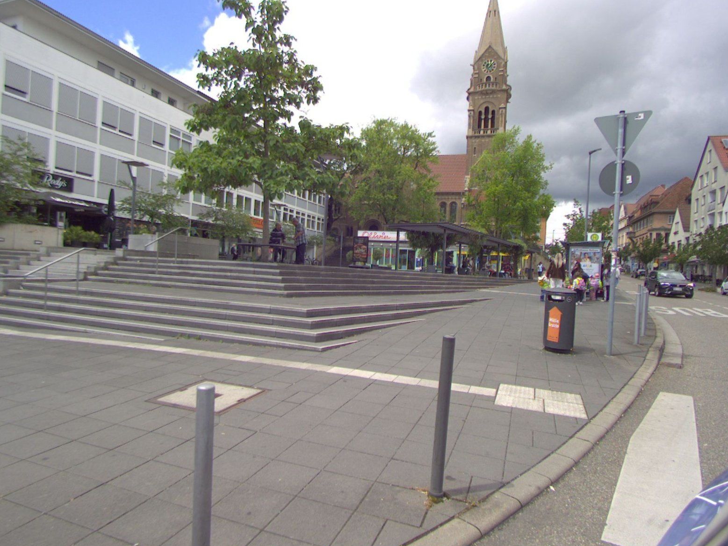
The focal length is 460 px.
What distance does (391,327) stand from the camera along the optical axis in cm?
923

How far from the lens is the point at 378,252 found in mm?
53867

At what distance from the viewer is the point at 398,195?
63630mm

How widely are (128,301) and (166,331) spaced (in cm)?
181

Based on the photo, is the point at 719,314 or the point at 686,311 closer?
the point at 719,314

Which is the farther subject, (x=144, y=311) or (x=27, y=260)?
(x=27, y=260)

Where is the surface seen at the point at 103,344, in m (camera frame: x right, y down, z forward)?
(-4.19, 1.11, 7.25)

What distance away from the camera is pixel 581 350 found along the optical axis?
8.09 m

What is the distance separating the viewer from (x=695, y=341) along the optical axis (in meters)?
10.5

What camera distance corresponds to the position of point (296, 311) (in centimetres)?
849

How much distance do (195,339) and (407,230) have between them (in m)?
21.9

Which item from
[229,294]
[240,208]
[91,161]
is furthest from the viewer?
[240,208]

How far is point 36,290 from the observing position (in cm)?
1054

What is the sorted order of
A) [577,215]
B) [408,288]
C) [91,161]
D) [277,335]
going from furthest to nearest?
[577,215] > [91,161] > [408,288] > [277,335]

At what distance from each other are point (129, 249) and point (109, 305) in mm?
5162

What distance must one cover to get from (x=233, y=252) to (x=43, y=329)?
2691cm

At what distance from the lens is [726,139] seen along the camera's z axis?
192ft

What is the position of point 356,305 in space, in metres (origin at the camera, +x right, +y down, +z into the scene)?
(-0.17, 0.65, 9.80)

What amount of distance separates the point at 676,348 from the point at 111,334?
35.5ft

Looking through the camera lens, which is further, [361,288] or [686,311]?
[686,311]

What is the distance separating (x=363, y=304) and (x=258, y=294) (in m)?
2.46

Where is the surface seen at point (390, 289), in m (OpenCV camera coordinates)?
(0.81, 0.50, 14.80)

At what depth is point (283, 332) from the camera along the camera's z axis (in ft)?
25.7
